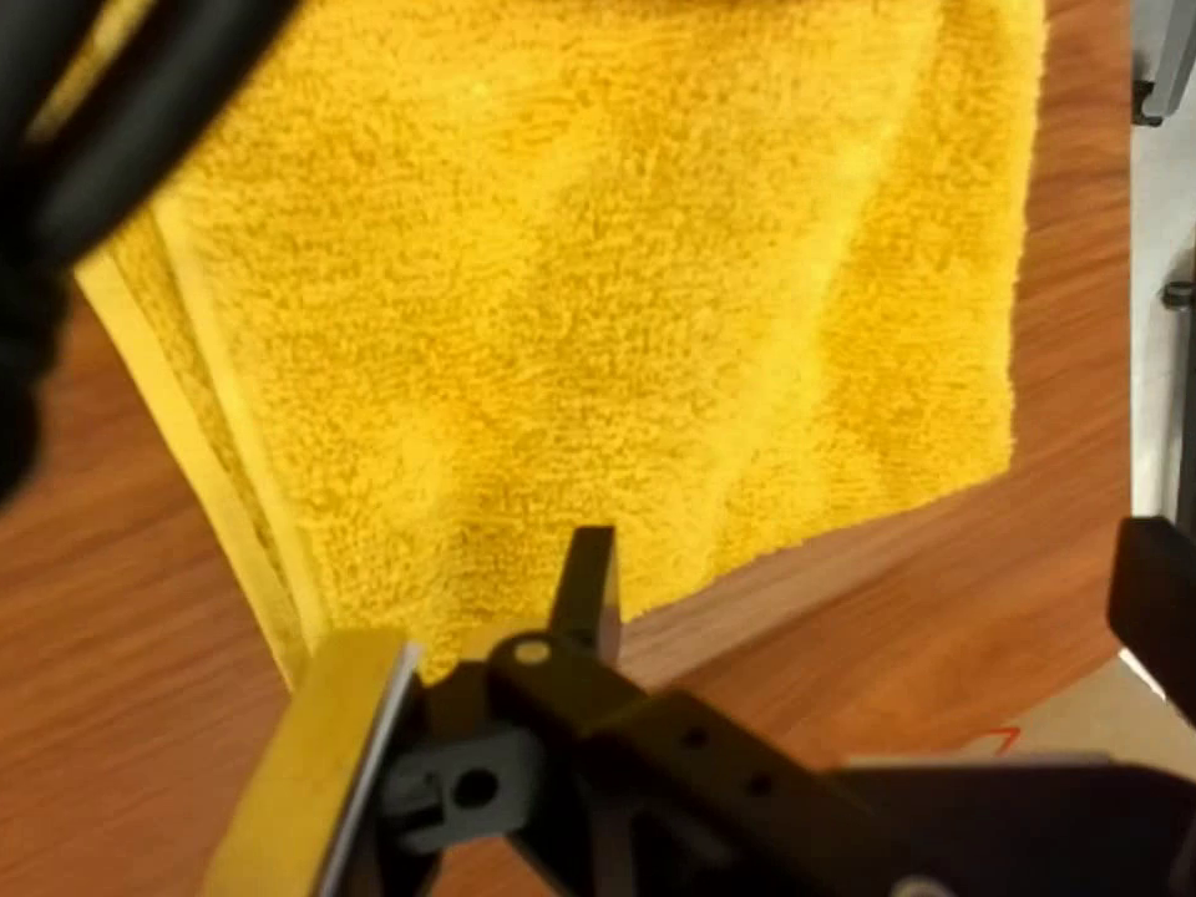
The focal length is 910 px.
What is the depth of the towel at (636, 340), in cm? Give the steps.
Actual size ≈ 18.8 cm
Endpoints: (112, 340), (1012, 340)
Size in pixels = 1012 − 112 = 900 px
Distance = focal length × actual size ÷ size in pixels = 910 × 18.8 ÷ 900 = 19.0 cm
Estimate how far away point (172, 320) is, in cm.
15.3
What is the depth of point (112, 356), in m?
0.154
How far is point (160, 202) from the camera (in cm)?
14.6
